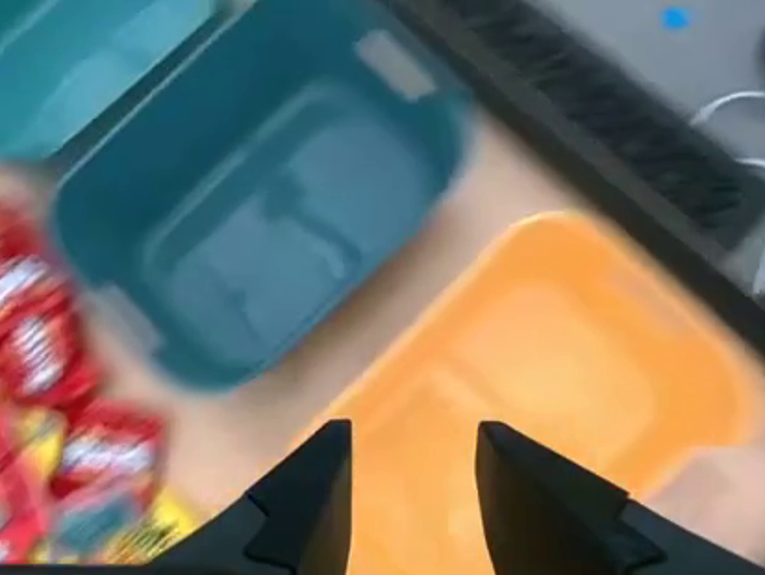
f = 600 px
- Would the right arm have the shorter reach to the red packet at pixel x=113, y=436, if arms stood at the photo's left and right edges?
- no
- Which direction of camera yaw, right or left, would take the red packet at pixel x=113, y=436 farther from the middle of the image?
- right
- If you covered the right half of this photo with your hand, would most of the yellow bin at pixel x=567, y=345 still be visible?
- no
